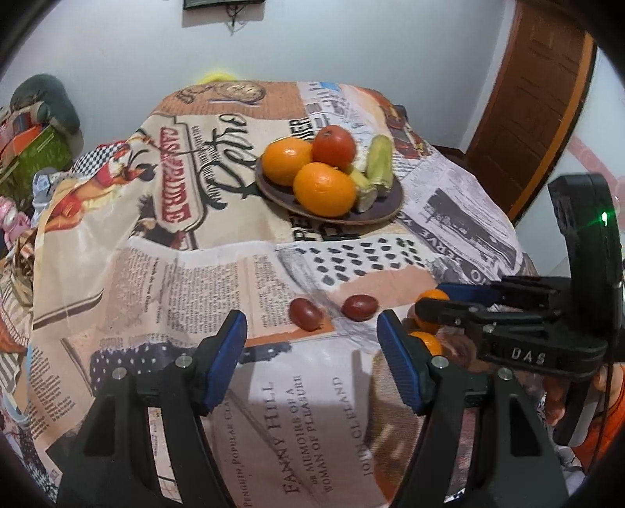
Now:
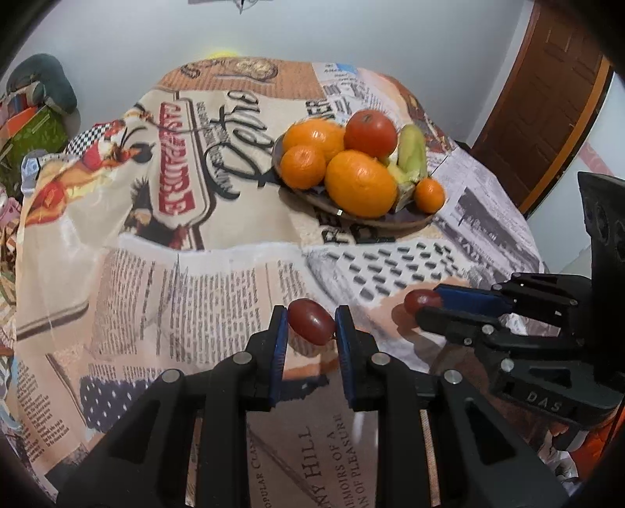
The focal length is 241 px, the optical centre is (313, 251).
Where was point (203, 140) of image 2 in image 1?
[198, 160]
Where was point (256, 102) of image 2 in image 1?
[244, 123]
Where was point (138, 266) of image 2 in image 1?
[145, 260]
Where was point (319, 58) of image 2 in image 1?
[306, 77]
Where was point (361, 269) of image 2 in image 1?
[324, 260]
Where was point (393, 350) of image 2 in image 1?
[350, 325]
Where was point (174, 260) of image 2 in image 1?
[174, 257]
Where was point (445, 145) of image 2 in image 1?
[422, 151]
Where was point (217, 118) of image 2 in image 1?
[210, 140]
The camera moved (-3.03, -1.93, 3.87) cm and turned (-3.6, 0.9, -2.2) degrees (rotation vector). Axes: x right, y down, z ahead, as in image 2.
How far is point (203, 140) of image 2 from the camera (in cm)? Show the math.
In image 1: (198, 160)
Lens distortion: too large to triangulate
Estimated depth: about 26.1 cm
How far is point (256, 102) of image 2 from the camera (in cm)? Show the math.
In image 1: (244, 123)
Lens distortion: too large to triangulate
Estimated depth: about 33.8 cm
